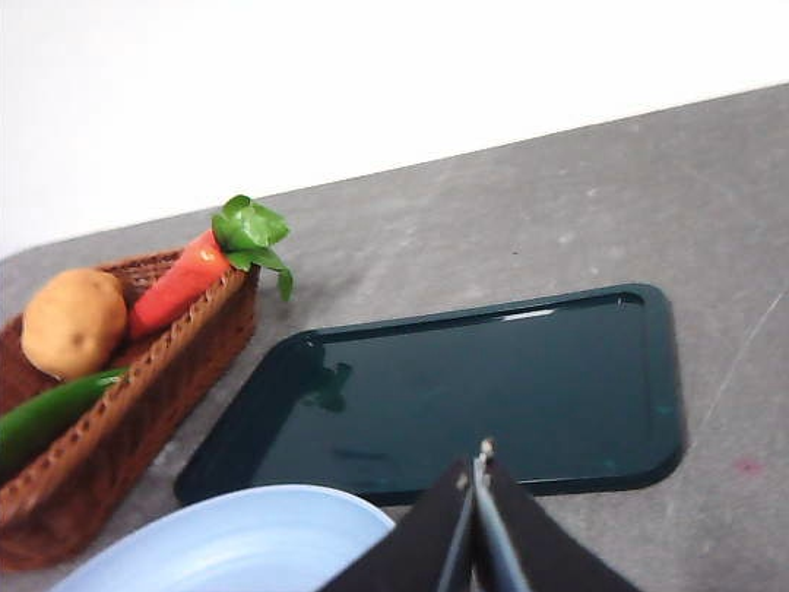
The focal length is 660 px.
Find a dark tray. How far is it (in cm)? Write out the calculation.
Pixel: (478, 393)
Edge pixels: (203, 439), (680, 380)
Size in pixels = √((680 - 203)² + (439 - 380)²) = 481 px
True size ≈ 27.3 cm
Depth = focal length × true size / size in pixels = 660 × 27.3 / 481 = 37.5 cm
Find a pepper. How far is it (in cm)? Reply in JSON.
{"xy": [54, 411], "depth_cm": 41.8}
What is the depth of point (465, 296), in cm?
46.6
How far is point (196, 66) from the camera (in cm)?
74.0
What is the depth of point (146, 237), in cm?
80.8
